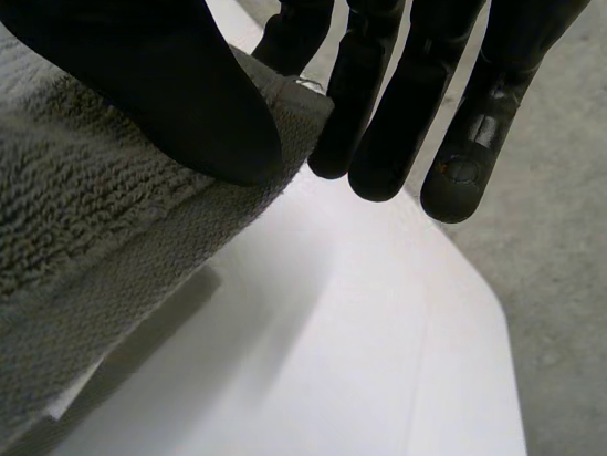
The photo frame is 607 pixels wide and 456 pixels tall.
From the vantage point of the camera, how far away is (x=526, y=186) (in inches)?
19.66

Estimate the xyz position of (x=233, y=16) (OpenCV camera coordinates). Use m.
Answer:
(-0.081, -0.247, 0.499)

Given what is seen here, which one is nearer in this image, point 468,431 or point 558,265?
point 468,431

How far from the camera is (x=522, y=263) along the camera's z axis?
0.534 metres

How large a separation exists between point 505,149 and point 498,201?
0.063 m

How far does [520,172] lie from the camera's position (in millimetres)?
496

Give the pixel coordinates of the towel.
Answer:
(53, 269)

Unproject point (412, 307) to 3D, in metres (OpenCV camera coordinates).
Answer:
(0.091, 0.066, 0.364)

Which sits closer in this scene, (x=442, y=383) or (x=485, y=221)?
(x=442, y=383)

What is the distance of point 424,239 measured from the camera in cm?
48.0

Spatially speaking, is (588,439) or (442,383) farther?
(588,439)

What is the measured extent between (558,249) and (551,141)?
5.19 inches

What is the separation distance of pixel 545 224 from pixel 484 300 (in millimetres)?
118

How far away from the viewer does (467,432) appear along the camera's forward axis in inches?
12.21

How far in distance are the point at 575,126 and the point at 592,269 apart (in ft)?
0.567

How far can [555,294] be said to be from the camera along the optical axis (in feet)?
1.751

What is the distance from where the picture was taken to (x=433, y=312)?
1.265 ft

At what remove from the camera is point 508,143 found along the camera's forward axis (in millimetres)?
490
